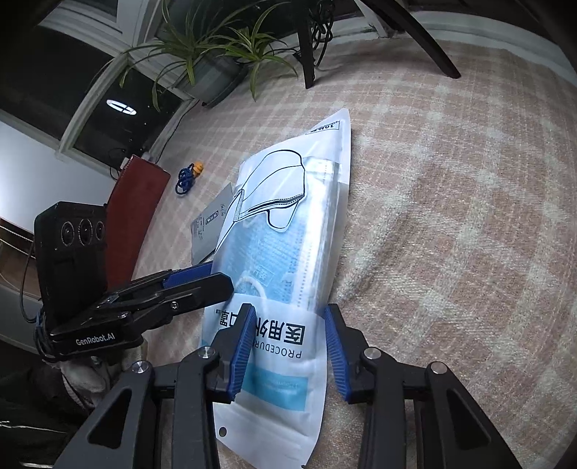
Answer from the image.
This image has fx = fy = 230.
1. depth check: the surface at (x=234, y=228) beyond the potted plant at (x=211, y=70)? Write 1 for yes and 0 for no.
0
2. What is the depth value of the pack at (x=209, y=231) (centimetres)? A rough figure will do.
~22 cm
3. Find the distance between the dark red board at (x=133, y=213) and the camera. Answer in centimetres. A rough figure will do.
~38 cm
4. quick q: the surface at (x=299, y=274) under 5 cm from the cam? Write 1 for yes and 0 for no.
0
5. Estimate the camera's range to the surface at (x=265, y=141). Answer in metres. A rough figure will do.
~0.24 m
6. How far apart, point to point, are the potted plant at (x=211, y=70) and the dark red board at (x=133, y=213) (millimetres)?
~342 mm
